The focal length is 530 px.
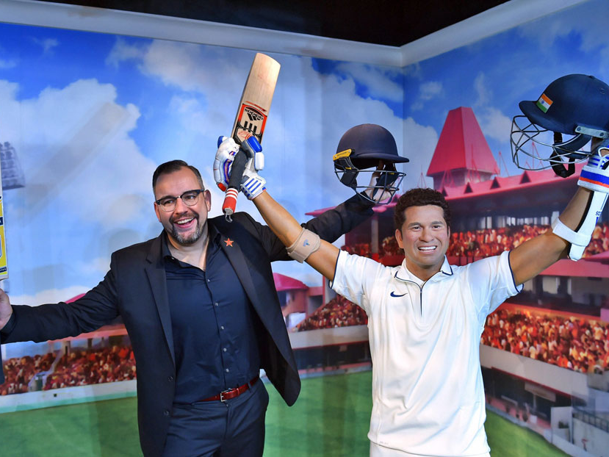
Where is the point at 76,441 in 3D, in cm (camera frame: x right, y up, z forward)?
(-129, -121, 299)

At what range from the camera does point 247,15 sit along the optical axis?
3116mm

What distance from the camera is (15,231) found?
285 cm

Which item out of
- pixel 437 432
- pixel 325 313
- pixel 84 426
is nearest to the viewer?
pixel 437 432

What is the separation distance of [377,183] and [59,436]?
88.9 inches

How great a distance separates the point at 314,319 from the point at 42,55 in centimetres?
226

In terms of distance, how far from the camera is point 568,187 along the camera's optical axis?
2.63 metres

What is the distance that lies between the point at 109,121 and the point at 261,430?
1.89m

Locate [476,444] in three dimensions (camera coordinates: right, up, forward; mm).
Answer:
(656, -826, 2024)

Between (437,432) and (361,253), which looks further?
(361,253)

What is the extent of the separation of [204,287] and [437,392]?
1.06m

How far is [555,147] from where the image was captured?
75.6 inches

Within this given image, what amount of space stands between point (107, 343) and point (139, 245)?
0.93 meters

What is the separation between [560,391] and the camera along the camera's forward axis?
266 centimetres

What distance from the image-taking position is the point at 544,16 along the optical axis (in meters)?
2.73

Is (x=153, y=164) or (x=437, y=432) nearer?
(x=437, y=432)

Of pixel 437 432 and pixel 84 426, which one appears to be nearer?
pixel 437 432

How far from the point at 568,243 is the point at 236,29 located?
7.52 feet

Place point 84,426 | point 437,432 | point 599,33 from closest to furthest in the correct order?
point 437,432 → point 599,33 → point 84,426

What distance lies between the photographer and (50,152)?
291 centimetres

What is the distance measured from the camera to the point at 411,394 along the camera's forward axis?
6.75 ft

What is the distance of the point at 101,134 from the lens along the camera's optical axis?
300 cm

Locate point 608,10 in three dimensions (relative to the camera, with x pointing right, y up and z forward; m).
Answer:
(1.40, 1.00, 2.45)
